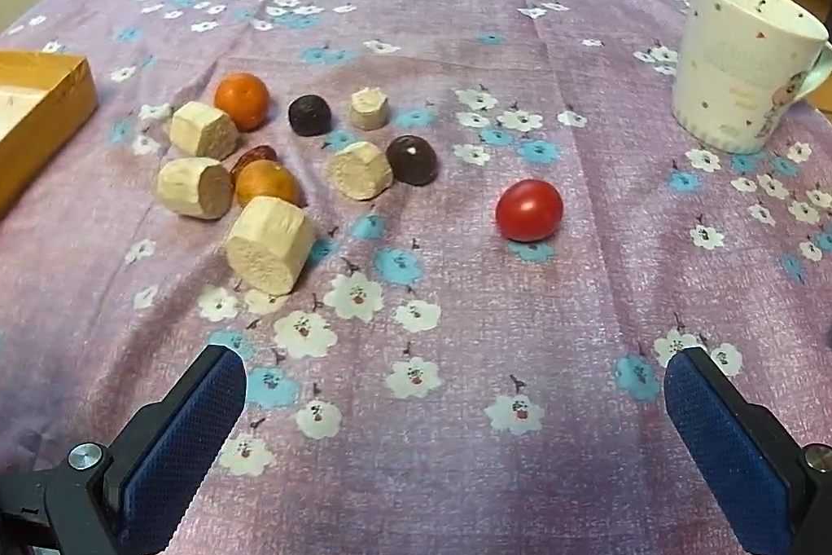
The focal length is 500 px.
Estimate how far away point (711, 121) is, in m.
0.30
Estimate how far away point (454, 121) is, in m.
0.30
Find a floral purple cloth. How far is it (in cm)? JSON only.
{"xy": [457, 517], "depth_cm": 14.5}
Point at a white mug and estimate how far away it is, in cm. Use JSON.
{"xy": [742, 68], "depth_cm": 26.2}
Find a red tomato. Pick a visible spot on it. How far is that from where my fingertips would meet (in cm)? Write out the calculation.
Where the fingertips would meet: at (456, 342), depth ≈ 12.9 cm
Red tomato: at (530, 211), depth ≈ 22.7 cm
Ahead = object depth - fingertip depth = 22.7 - 12.9 = 9.8 cm
Right of the fingertips ≈ 3.5 cm
Down from the fingertips ≈ -3.3 cm
Distance = √(ahead² + right² + down²) = √(9.8² + 3.5² + (-3.3)²) = 10.9 cm
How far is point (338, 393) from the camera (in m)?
0.18
